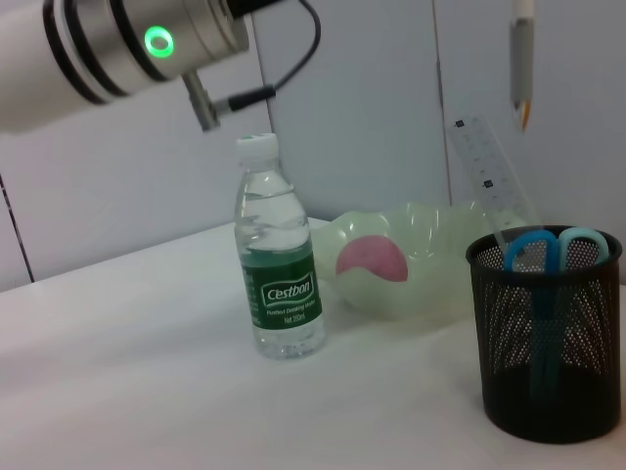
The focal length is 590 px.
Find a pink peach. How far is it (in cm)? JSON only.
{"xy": [372, 259], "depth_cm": 53.6}
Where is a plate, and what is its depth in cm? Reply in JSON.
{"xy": [430, 229], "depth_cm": 64.9}
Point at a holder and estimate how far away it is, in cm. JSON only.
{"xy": [548, 333], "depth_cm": 31.7}
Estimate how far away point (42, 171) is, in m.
0.800
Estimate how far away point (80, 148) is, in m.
0.818
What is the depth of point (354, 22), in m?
0.724
